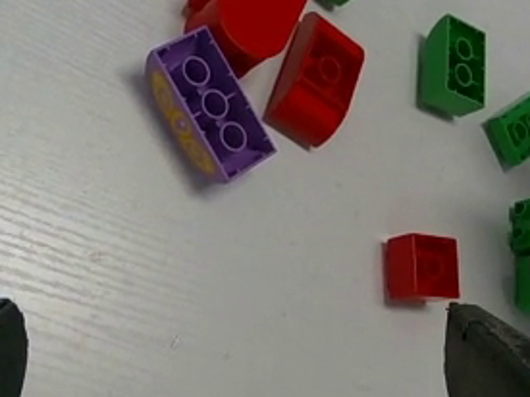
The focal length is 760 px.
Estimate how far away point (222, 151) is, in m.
0.326
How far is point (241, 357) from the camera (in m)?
0.337
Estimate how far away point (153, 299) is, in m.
0.318
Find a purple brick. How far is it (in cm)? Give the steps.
Pixel: (216, 126)
Edge pixels: (170, 43), (242, 172)
Size in pixels = sqrt((242 - 170)^2 + (172 - 43)^2) = 148 px
Physical size ≈ 6.3 cm
Distance = focal length * physical size / size in pixels = 760 * 6.3 / 148 = 32.4 cm
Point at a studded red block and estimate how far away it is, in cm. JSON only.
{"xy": [249, 0], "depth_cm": 33.3}
